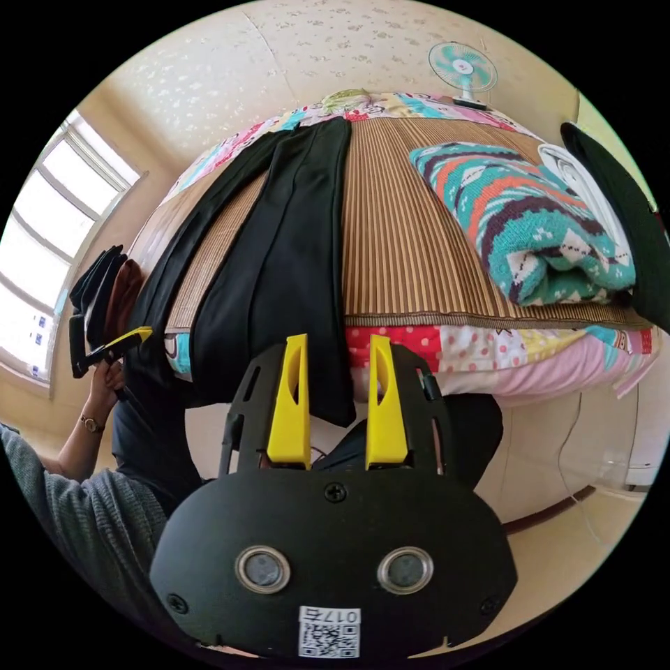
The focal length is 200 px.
**How far back from the lens is the surface at (465, 188)?
A: 20 millimeters
B: 40 millimeters
C: 162 millimeters
D: 80 millimeters**
C

**If I'm looking through this camera, how far away is the surface at (417, 334)?
A: 183 millimeters
B: 337 millimeters**
A

**Tell me by how much the surface at (361, 197) is farther from the camera than the surface at (417, 403).
A: 104 millimeters
B: 188 millimeters**
B

**Would you say the surface at (244, 492) is behind the surface at (292, 419), depth-wise, from the camera's view?
A: Yes
B: No**
B

**What's the camera depth reading for the surface at (289, 449)?
A: 19 millimeters
B: 42 millimeters
C: 62 millimeters
D: 28 millimeters**
C

**How far is the surface at (289, 449) away from the surface at (417, 403)?
A: 54 millimeters
B: 32 millimeters
C: 19 millimeters**
A

